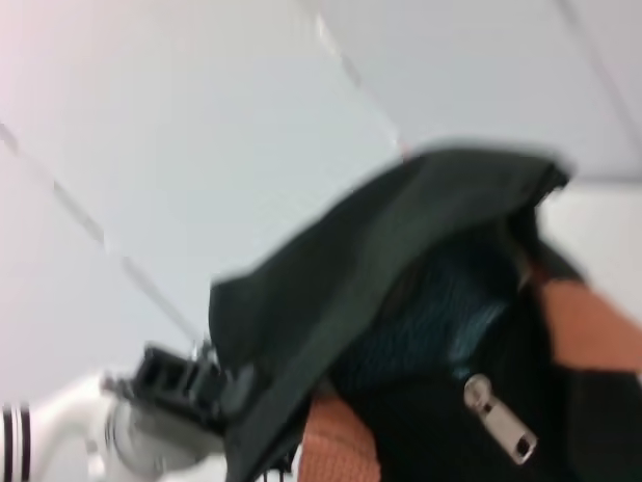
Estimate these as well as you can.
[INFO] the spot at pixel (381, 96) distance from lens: 86.6 centimetres
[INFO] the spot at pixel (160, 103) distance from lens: 82.0 centimetres
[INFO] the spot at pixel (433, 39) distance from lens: 69.8 centimetres
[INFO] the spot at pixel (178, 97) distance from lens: 82.7 centimetres
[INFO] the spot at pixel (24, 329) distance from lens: 79.0 centimetres
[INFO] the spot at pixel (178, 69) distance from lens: 82.3 centimetres
